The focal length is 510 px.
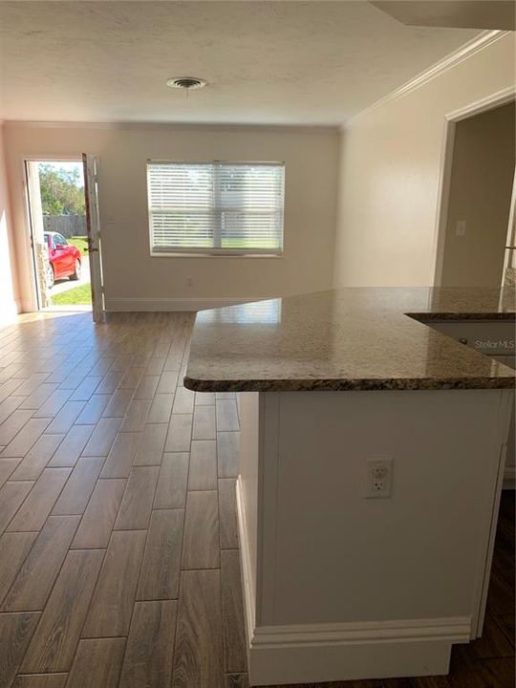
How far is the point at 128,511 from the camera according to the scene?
91.3 inches

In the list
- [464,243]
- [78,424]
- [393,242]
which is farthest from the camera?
[393,242]

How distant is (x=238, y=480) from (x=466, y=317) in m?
1.26

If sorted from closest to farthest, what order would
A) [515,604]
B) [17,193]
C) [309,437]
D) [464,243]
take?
[309,437]
[515,604]
[464,243]
[17,193]

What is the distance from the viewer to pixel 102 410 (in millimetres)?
3529

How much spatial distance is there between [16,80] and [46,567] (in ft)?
13.6

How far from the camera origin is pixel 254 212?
274 inches

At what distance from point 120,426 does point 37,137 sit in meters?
4.88

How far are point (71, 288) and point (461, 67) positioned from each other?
24.6 ft

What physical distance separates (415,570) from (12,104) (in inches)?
232

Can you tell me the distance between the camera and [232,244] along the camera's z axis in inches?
276

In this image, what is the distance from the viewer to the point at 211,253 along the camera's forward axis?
7.00 m

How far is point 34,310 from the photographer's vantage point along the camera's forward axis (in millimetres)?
6934

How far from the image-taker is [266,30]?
3.07 meters

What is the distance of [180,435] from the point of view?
314 cm

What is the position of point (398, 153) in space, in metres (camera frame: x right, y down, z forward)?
(1.27, -1.72, 4.59)

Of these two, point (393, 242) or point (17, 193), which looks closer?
point (393, 242)

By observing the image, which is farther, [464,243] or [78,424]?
[464,243]

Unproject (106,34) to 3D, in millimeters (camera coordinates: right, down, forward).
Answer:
(-950, -1939, 3184)

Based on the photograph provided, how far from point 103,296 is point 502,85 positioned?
5.27 metres

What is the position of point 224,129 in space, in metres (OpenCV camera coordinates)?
(-0.44, -2.79, 6.61)

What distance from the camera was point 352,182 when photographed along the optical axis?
6.16 meters

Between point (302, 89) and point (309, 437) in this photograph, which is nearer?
point (309, 437)
